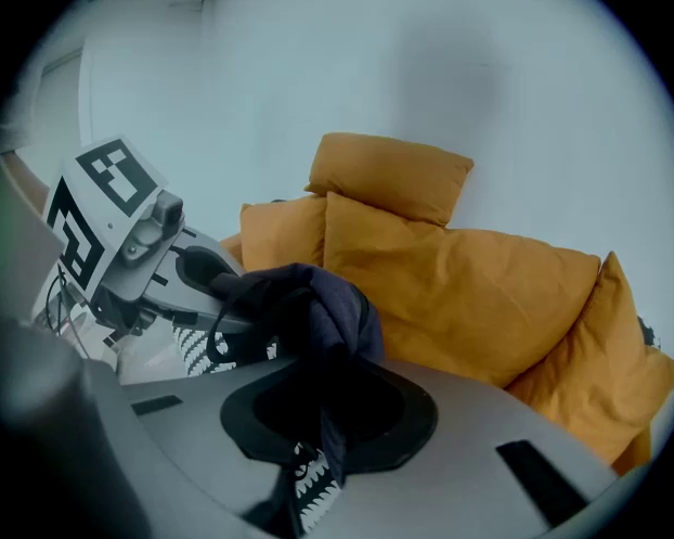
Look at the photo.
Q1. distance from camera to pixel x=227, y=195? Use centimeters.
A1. Around 113.6 centimeters.

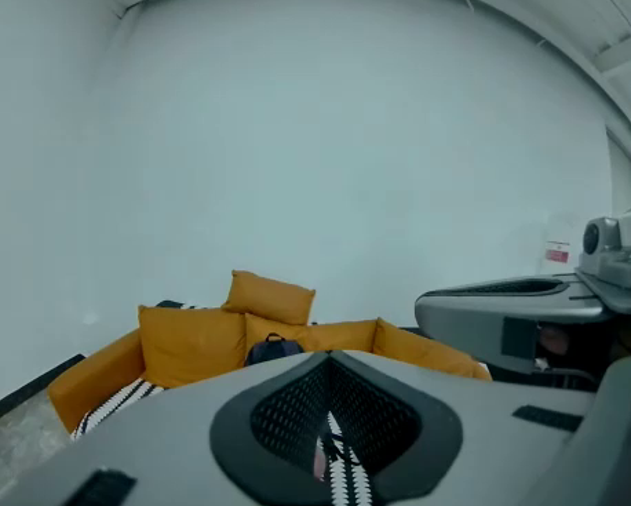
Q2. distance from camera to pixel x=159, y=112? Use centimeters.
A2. Around 84.9 centimeters.

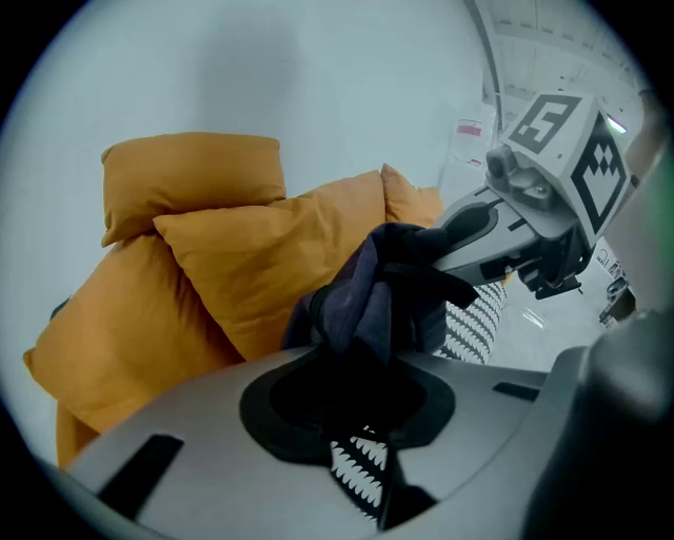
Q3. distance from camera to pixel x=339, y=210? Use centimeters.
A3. Around 31.1 centimeters.

